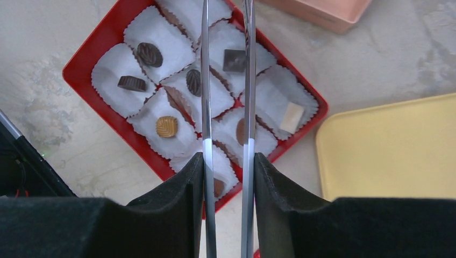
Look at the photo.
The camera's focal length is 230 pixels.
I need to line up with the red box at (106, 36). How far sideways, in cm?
14.9 cm to the left
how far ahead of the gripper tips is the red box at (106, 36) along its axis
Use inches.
7.2 in
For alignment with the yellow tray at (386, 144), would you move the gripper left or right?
Right
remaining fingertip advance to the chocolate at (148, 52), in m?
0.188 m
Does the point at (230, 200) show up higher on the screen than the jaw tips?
No
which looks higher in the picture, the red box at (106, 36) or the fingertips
The red box at (106, 36)
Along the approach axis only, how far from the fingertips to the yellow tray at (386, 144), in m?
0.094 m
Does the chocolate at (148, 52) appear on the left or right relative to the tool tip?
Left
